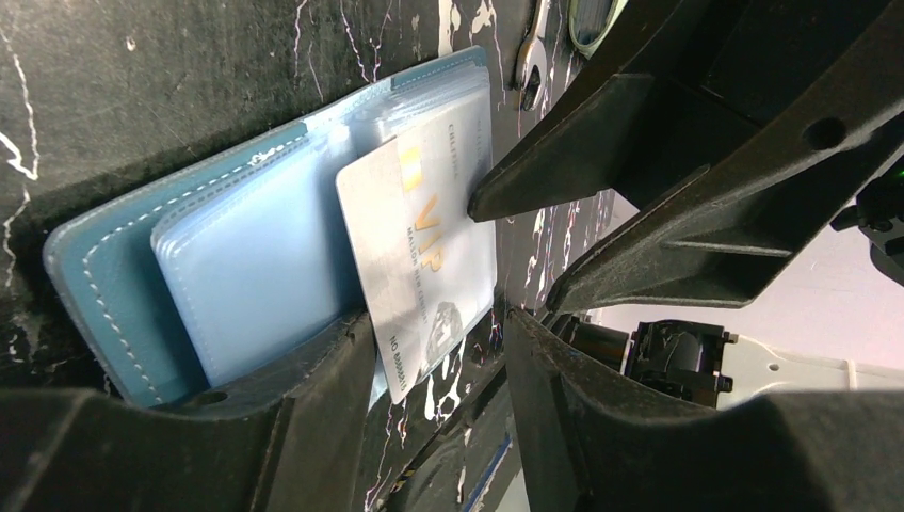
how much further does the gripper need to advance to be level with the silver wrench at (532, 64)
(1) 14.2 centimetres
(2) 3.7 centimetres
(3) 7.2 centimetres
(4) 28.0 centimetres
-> (1)
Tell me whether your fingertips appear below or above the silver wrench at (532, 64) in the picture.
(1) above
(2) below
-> (2)
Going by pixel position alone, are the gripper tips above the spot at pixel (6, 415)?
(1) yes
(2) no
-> (1)
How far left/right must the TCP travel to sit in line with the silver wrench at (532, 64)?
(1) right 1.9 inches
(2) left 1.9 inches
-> (1)
